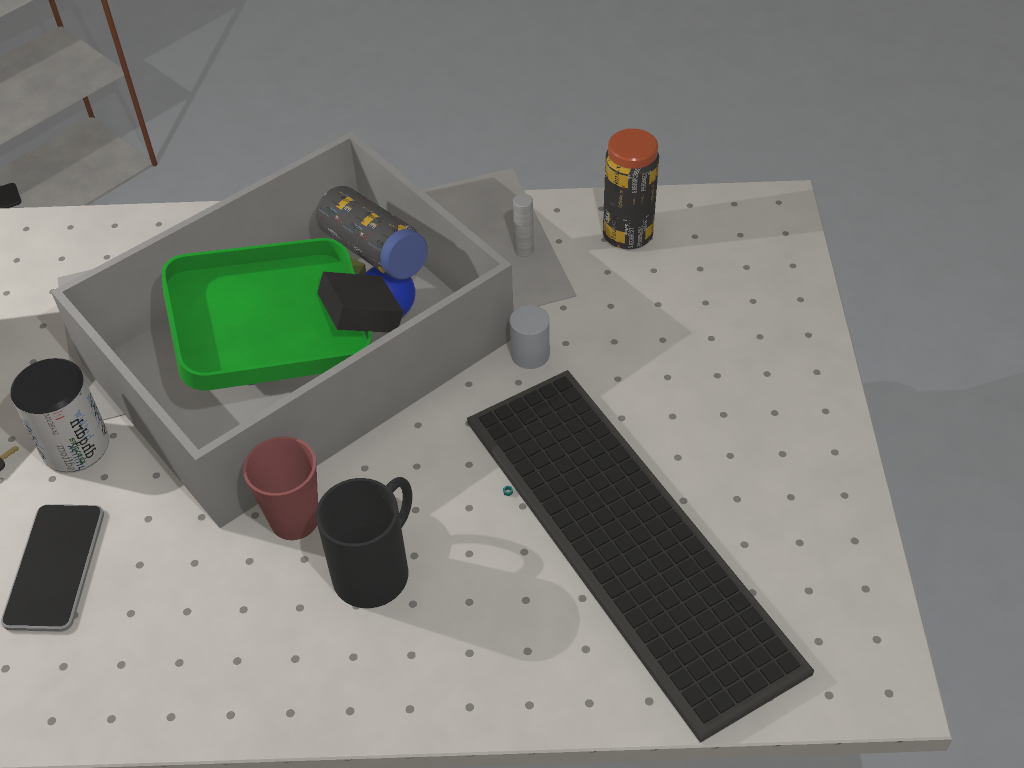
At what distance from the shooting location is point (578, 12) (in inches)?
126.88

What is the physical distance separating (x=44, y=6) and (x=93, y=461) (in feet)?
7.482

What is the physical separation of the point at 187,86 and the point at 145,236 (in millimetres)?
1558

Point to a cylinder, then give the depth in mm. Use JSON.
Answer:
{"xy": [530, 336], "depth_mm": 1439}

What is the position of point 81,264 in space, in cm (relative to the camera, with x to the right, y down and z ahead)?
(-53.1, -14.7, 160.9)

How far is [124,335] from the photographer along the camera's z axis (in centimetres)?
151.0

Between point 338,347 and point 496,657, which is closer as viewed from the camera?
point 496,657

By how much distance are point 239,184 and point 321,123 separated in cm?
25.8

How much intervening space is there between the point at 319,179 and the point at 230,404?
30.3cm

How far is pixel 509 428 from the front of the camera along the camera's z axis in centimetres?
140.8

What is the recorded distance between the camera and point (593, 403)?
1.431 meters

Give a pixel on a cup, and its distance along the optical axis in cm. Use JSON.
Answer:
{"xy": [283, 474], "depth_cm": 134.2}

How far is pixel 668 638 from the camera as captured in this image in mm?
1242

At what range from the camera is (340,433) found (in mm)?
1396

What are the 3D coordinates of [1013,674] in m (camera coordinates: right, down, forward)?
(0.794, 0.460, 2.065)

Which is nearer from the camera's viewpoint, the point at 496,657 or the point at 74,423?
the point at 496,657

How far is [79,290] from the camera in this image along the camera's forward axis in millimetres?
1426

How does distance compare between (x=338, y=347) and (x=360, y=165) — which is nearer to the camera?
(x=338, y=347)

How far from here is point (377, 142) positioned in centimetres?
292.9
